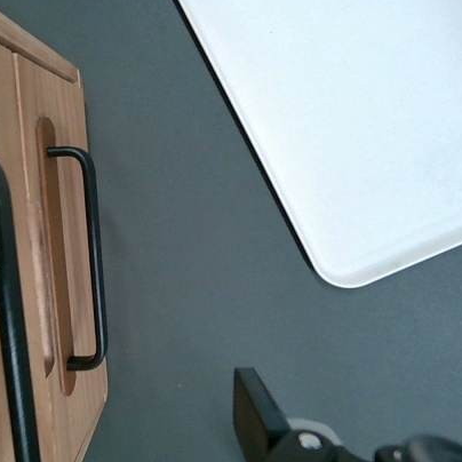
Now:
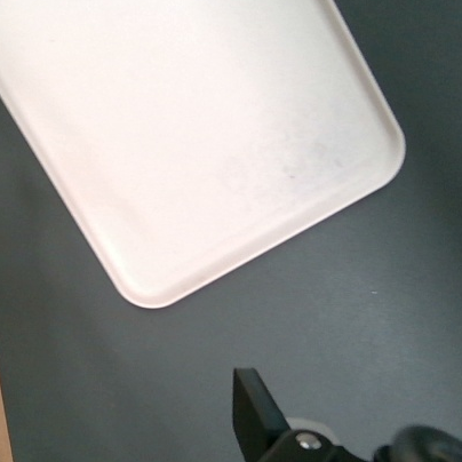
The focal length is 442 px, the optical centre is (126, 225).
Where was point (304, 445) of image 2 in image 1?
on the gripper
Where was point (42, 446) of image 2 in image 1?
[221, 408]
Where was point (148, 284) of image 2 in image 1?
[341, 264]
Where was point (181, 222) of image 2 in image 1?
[381, 209]
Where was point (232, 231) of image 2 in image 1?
[433, 220]
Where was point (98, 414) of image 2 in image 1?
[278, 383]
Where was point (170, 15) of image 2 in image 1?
[394, 10]
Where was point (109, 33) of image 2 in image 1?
[330, 27]
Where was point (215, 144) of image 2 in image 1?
[425, 136]
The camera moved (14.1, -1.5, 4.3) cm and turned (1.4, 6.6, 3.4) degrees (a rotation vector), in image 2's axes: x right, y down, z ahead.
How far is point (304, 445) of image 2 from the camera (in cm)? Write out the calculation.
Match in image 1: it moves with the camera, so can't triangulate
Depth by eye ≈ 9.3 cm
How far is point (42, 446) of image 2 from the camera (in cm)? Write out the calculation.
Match in image 1: (221, 408)
Lens distortion: small
Without the rotation = (221, 408) rotated by (-1.4, -6.6, -3.4) degrees = (180, 413)
Shift in x = 180 - 42 = 138 px
Pixels from centre = 180 - 126 = 54 px
Depth = (focal length · move right - pixels from centre · move ahead) / shift = (442 · 14.1 - 54 · 4.3) / 138 = (6232.2 - 232.2) / 138 = 6000 / 138 = 43.5 cm
